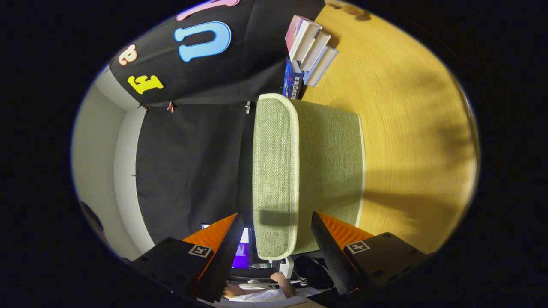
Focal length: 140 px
Between the blue-spined book @ (293, 81) and the black cloth wall @ (192, 162), how much farther out is the latter, in cm? No need to be exact. Reply in plain English.
The black cloth wall @ (192, 162) is 57 centimeters farther back.
Between the spot at (230, 66) and the spot at (247, 184), how much farther out is the latter, in cm? No need to be exact. Reply in plain English.
The spot at (247, 184) is 30 centimeters farther back.
Between the spot at (396, 130) and the spot at (161, 127), how much farther out is the latter, in cm? No need to be exact. Reply in plain English.
The spot at (161, 127) is 84 centimeters farther back.
does the camera sit more than 140 centimeters from the spot at (198, 200)
No.
what is distance of the spot at (300, 144) to the camera
(in cm) No need to be exact. Reply in plain English.
That's 18 centimeters.
how far away is the spot at (208, 172) from the camera in this shot
(in cm) No need to be exact. Reply in plain English.
It's about 97 centimeters away.
